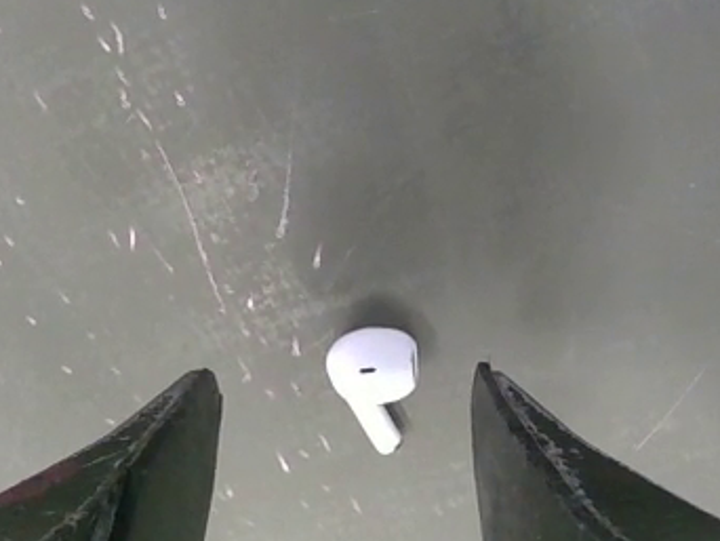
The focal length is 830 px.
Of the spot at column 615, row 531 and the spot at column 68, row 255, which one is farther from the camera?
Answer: The spot at column 68, row 255.
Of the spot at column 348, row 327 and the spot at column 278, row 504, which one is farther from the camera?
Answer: The spot at column 278, row 504.
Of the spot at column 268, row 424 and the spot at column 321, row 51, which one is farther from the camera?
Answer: The spot at column 268, row 424.
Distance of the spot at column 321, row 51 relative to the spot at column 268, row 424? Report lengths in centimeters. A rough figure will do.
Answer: About 9 centimetres.
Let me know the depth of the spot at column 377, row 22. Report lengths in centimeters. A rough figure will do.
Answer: Its depth is about 14 centimetres.
